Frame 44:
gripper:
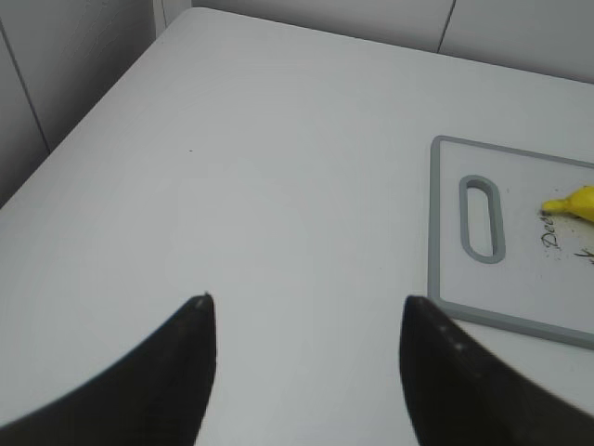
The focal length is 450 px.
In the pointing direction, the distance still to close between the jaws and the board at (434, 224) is 30.9 centimeters.
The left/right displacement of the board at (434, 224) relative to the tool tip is 12.7 centimeters to the right.
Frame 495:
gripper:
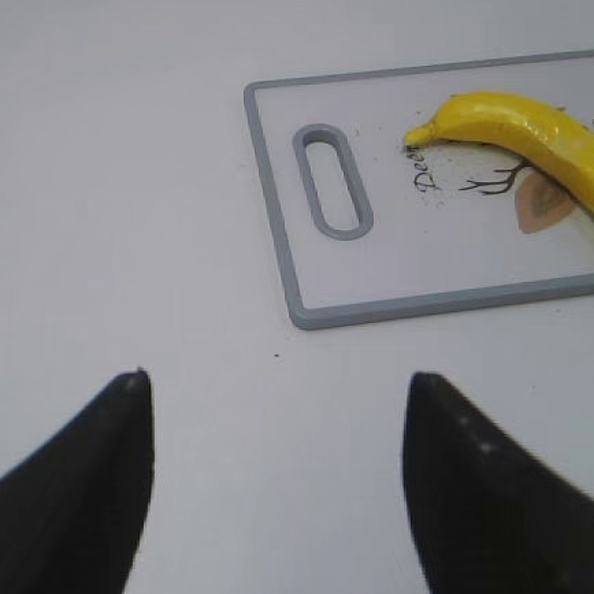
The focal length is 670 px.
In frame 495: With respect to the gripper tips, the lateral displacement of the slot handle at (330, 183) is 4.1 centimeters to the right.
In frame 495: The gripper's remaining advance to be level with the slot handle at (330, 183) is 35.3 centimeters.
